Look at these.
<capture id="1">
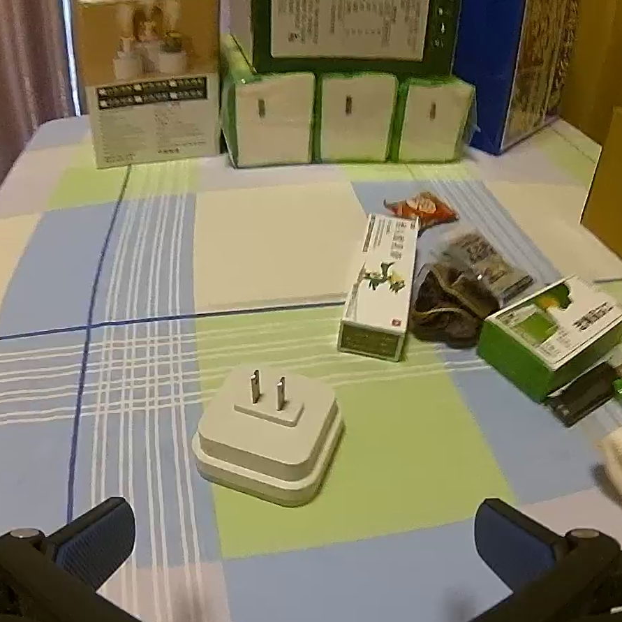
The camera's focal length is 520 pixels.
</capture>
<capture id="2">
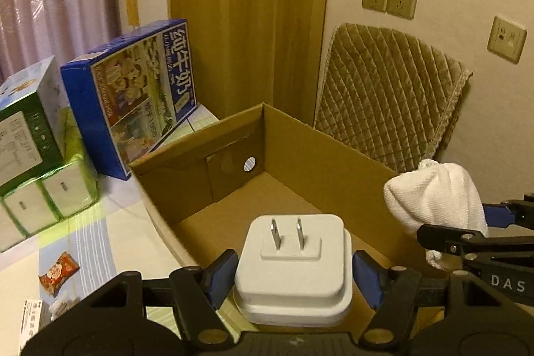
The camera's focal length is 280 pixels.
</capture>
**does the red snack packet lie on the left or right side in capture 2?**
left

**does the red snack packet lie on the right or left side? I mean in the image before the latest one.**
right

